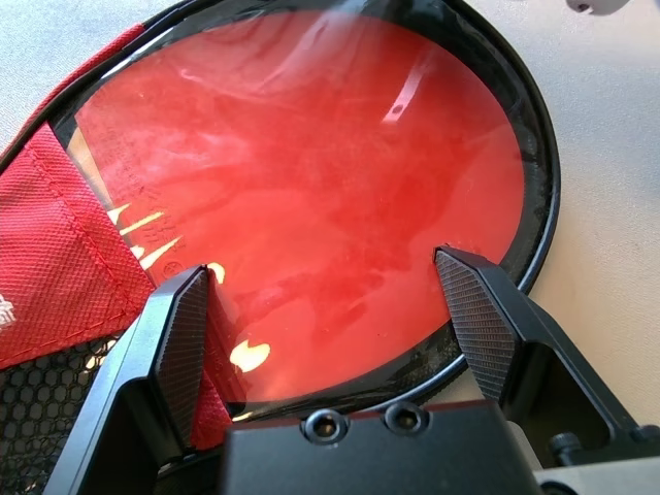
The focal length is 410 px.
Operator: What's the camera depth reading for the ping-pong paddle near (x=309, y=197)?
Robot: about 137 mm
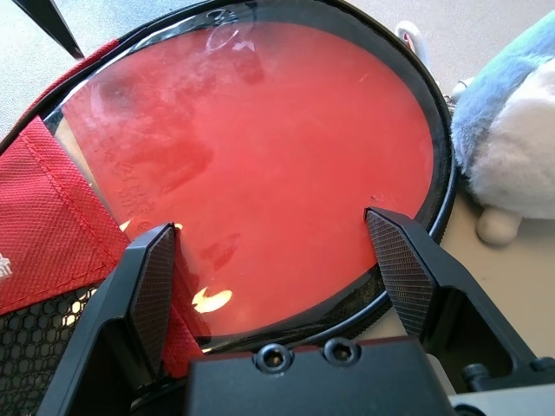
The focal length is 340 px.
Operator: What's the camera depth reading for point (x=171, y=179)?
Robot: about 130 mm
